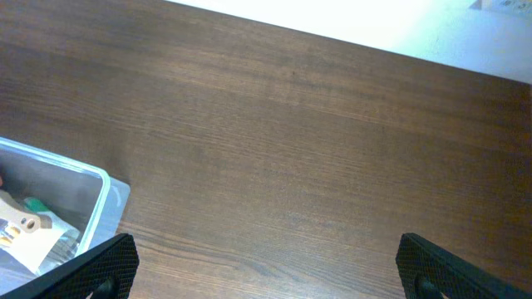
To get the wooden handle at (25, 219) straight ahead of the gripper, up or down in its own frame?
down

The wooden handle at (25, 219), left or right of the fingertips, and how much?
left: 0.303 meters

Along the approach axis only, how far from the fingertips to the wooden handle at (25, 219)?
0.197 meters

